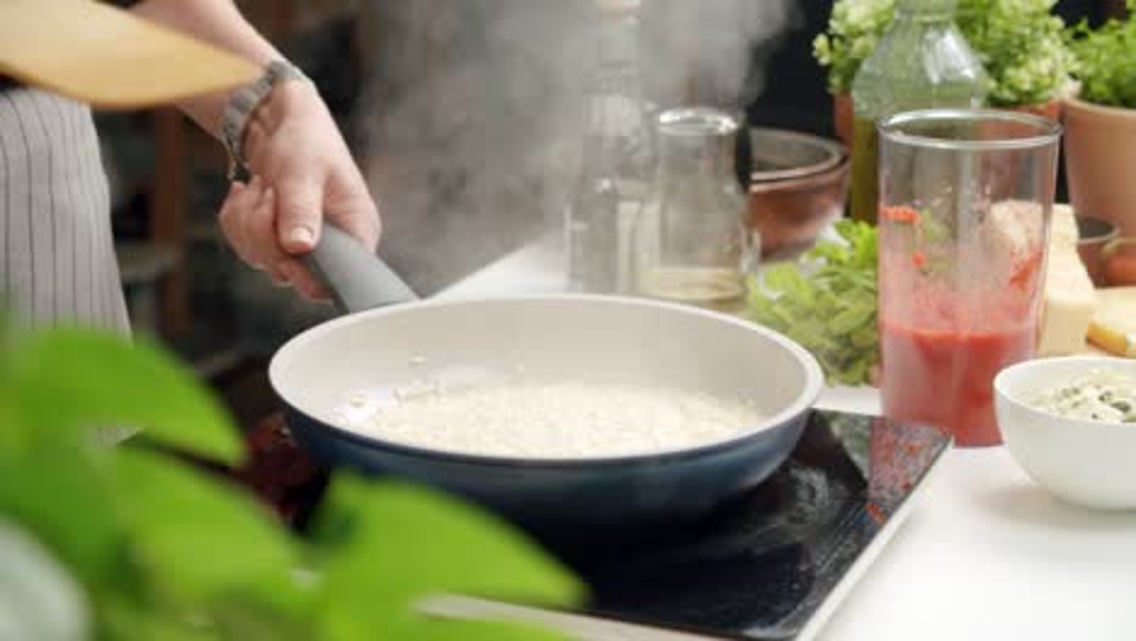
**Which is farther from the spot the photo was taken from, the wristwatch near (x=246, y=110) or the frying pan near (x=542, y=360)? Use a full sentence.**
In this photo, of the wristwatch near (x=246, y=110) and the frying pan near (x=542, y=360), the more distant one is the wristwatch.

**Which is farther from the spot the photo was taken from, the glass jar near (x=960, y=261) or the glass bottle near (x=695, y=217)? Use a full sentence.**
In this photo, of the glass jar near (x=960, y=261) and the glass bottle near (x=695, y=217), the more distant one is the glass bottle.

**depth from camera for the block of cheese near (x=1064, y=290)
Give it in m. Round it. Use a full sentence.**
The block of cheese near (x=1064, y=290) has a depth from the camera of 1.38 meters.

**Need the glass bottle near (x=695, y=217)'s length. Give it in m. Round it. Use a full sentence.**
Physically, the glass bottle near (x=695, y=217) is about 0.12 meters in length.

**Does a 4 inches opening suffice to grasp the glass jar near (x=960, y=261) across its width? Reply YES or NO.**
YES

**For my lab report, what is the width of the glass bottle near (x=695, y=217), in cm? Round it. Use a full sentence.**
The width across the glass bottle near (x=695, y=217) works out to 6 centimeters.

